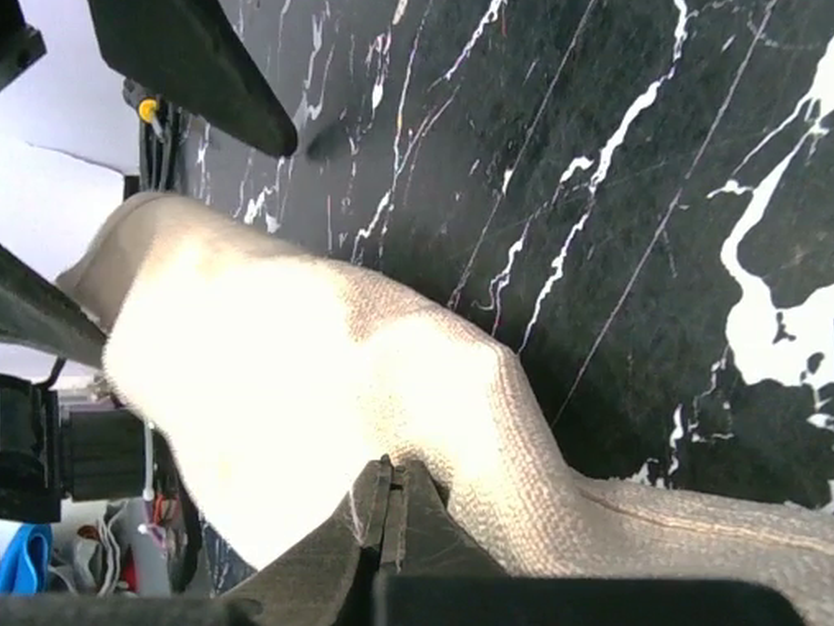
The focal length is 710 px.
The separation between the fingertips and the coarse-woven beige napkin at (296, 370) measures 3.2 cm.
